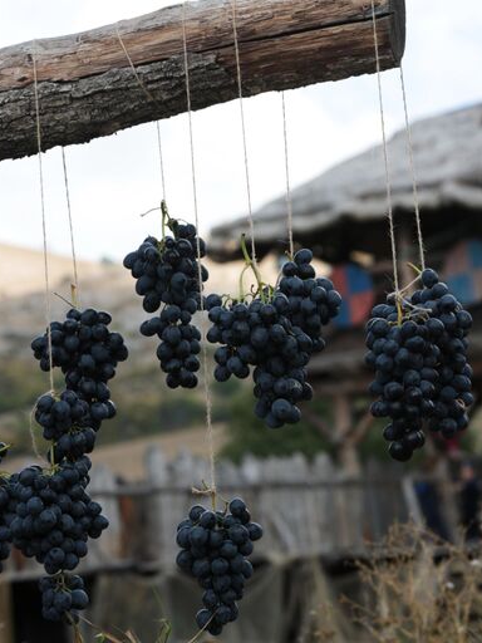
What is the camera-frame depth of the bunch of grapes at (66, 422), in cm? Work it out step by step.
Edge pixels: (47, 392), (77, 459)
True span parallel to the image plane ~ 19.1 cm
Apparent span = sqrt((77 - 47)**2 + (459 - 392)**2) = 73 px
Focal length ~ 1330 px
Depth = focal length * true span / apparent span = 1330 * 19.1 / 73 = 348.0 cm
